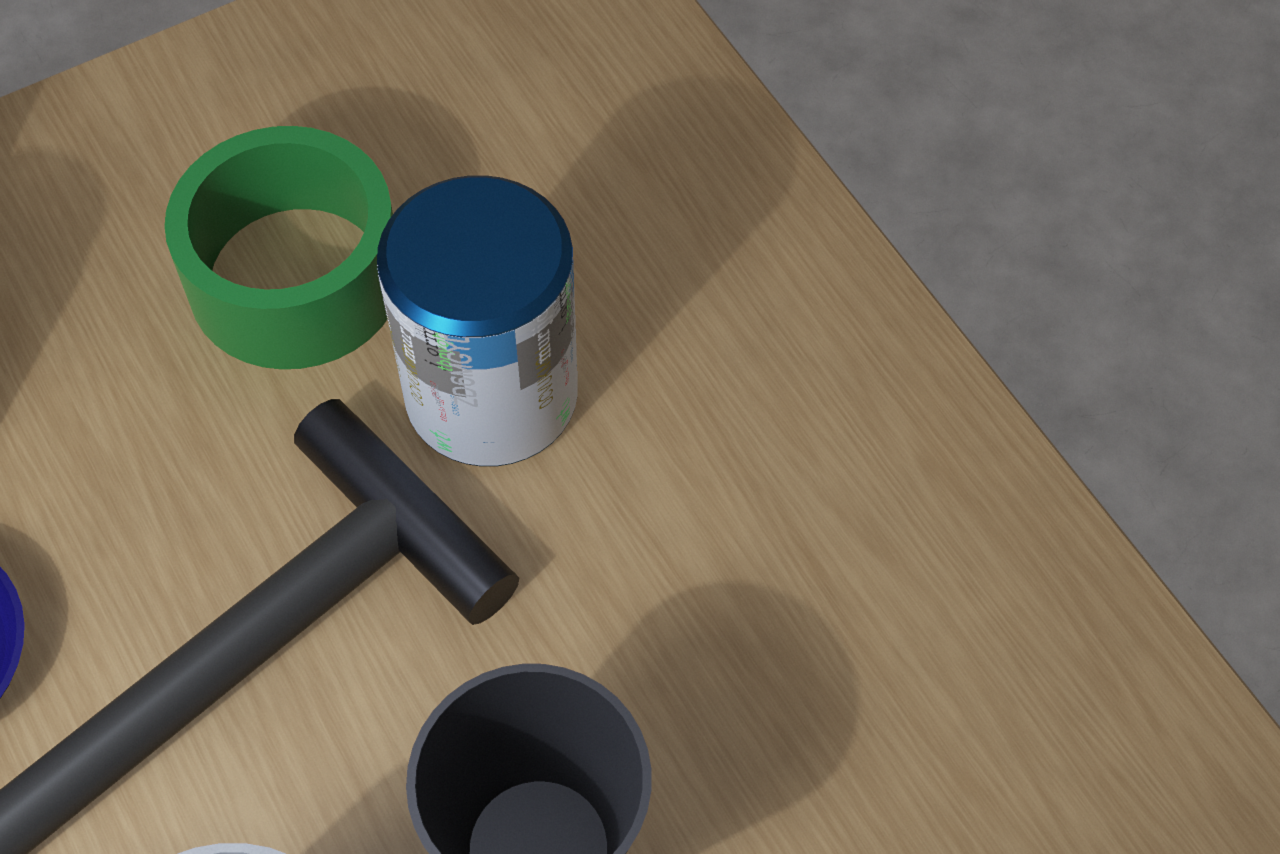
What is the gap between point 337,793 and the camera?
26.67 inches

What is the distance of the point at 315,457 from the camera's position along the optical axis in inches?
28.64

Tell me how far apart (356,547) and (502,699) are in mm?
112

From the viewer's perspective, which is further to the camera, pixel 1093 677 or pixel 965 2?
pixel 965 2

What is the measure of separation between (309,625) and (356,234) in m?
0.20

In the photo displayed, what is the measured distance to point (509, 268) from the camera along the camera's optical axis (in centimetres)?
66.4

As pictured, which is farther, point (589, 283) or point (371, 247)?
point (589, 283)

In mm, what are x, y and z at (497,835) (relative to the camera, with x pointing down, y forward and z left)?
(153, 666, 53)

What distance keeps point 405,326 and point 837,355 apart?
20.6cm

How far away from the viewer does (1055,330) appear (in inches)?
66.14

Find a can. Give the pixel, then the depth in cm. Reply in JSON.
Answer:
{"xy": [482, 317], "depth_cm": 65.3}

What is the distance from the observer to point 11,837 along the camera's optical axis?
64.5 cm

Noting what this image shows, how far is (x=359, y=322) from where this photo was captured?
761mm

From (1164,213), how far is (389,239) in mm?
1247

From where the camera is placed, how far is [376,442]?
72.6cm

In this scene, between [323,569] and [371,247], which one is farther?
[371,247]

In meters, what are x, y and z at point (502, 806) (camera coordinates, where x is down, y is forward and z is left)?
(0.143, 0.671, 0.052)

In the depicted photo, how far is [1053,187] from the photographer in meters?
1.76
